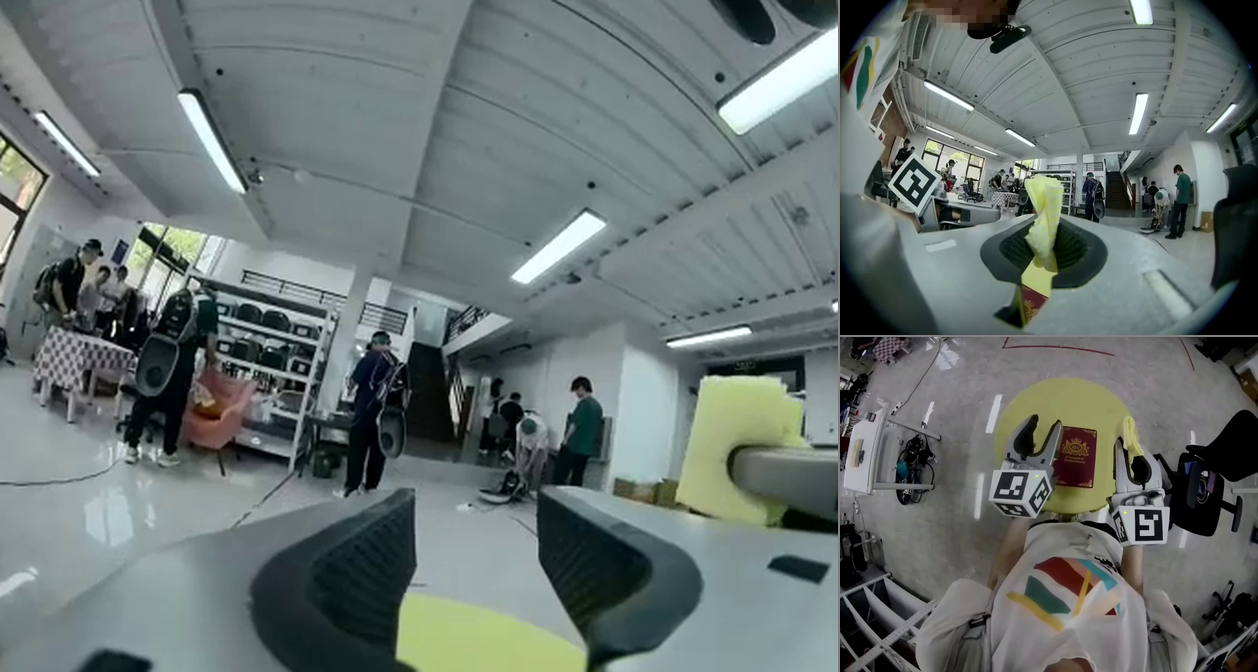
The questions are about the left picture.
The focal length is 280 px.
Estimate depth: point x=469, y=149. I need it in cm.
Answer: The depth is 176.8 centimetres.
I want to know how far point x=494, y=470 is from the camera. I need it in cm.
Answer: Approximately 350.9 centimetres.
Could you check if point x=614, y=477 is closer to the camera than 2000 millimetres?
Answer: No
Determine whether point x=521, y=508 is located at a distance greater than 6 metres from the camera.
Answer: No
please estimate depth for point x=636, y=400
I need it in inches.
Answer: Roughly 114.6 inches from the viewpoint.
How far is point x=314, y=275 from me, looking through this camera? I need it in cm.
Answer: About 681.3 centimetres.
